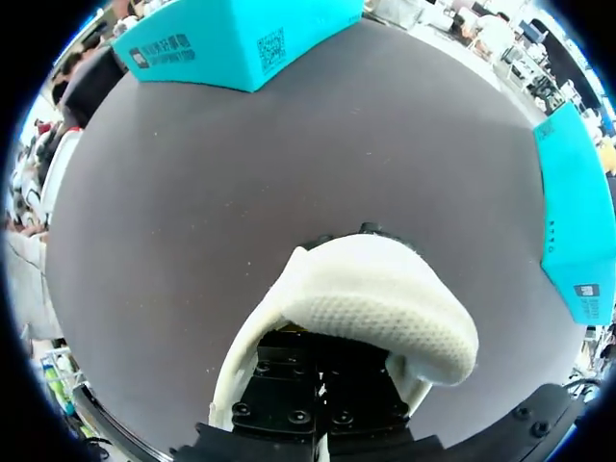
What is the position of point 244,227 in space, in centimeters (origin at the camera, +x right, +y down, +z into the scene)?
(-5.8, -0.7, 14.7)

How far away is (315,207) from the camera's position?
0.150 metres

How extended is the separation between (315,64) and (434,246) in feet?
0.780

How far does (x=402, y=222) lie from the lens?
150 millimetres

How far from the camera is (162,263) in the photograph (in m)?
0.141

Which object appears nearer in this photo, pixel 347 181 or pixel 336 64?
pixel 347 181

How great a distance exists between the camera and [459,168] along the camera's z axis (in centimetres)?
15.9

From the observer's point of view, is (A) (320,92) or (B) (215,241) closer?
(B) (215,241)

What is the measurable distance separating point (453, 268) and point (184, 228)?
0.765ft

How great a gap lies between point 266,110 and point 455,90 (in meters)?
0.258

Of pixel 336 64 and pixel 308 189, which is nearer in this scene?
pixel 308 189

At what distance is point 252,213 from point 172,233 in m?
0.081

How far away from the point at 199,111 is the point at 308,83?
12.6 cm

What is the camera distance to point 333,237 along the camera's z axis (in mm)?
147

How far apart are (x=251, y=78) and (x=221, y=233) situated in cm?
15.8

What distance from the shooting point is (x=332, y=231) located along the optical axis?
0.484 ft

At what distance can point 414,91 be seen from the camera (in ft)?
0.574

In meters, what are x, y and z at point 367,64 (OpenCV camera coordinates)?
(0.057, -0.215, 0.180)

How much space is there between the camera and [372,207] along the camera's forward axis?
15.1cm

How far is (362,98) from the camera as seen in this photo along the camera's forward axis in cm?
16.9

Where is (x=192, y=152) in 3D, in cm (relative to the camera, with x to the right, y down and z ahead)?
(-12.6, -8.2, 15.7)
